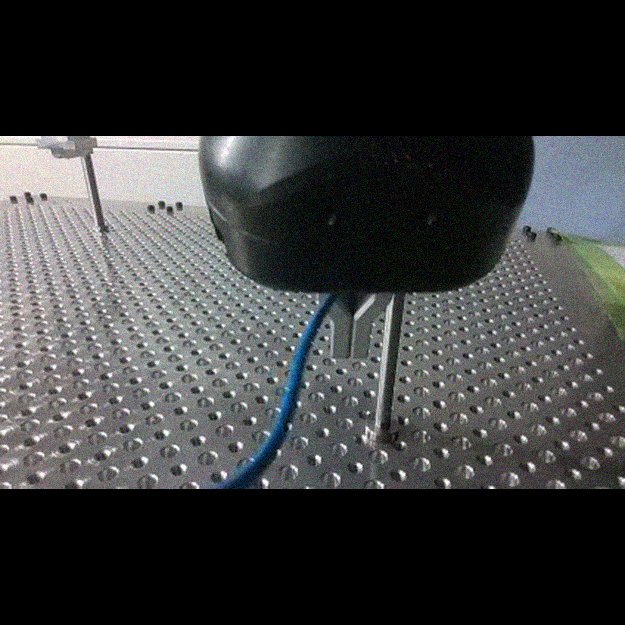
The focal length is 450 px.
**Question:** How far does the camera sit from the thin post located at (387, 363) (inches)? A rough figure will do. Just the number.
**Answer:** 8

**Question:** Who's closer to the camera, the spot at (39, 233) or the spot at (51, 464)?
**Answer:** spot at (51, 464)

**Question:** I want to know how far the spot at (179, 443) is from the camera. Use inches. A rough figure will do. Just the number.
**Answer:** 9

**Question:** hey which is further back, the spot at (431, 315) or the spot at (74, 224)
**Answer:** spot at (74, 224)

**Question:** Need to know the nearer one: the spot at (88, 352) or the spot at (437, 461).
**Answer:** spot at (437, 461)

